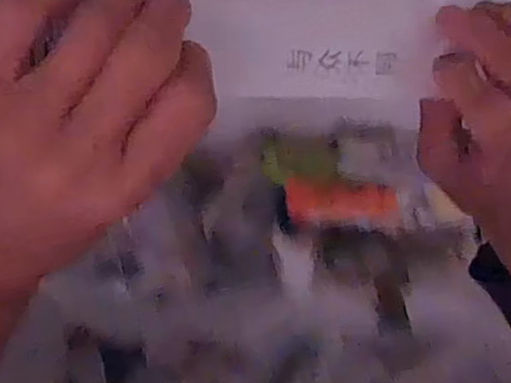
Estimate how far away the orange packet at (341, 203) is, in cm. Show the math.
Edges: (284, 199), (398, 205)
Actual span ≈ 13.0 cm
Span in the image = sqrt((398 - 284)^2 + (205 - 199)^2) = 114 px
Focal length ≈ 600 px
Depth = focal length * actual span / span in the image = 600 * 13.0 / 114 = 68.4 cm
